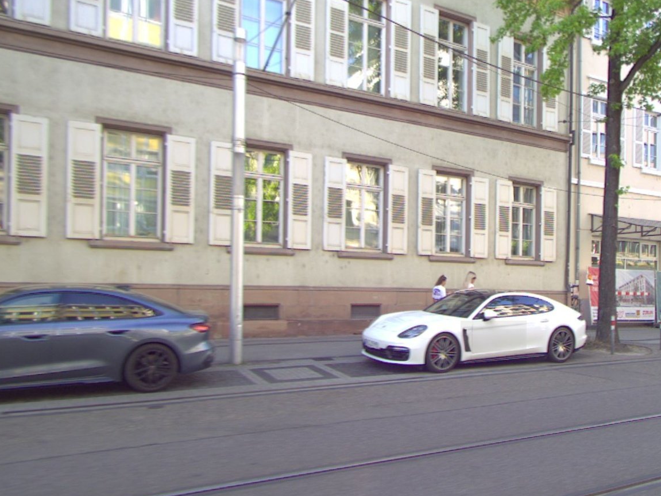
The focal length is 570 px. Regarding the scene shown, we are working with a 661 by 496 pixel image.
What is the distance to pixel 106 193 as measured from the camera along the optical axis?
1359cm

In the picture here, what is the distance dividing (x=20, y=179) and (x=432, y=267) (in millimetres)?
10148

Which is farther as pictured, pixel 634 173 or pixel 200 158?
pixel 634 173

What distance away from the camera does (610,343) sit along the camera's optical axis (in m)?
12.9

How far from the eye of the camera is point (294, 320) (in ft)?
47.0

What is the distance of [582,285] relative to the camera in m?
18.7

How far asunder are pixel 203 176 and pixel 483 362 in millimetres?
7614

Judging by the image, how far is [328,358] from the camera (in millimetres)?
10779

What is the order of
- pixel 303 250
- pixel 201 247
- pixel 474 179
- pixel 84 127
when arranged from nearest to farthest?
pixel 84 127, pixel 201 247, pixel 303 250, pixel 474 179

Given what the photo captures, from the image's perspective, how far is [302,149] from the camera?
14.7m

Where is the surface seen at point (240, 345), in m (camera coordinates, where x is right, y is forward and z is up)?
(-1.85, 12.04, -1.98)

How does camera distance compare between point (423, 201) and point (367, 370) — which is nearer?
point (367, 370)

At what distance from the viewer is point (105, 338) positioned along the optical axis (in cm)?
802

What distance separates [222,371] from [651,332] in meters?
12.9

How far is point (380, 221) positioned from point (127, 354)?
889 cm

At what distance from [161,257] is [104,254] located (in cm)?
113

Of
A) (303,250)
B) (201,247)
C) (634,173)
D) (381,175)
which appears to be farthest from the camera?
(634,173)

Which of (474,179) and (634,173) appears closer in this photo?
(474,179)

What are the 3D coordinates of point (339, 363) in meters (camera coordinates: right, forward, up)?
(0.18, 10.17, -2.00)

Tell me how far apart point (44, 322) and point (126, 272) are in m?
5.31

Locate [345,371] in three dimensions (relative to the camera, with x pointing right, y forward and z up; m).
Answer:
(0.27, 9.48, -2.00)

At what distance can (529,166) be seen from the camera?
17889 mm

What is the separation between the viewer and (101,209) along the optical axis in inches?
514
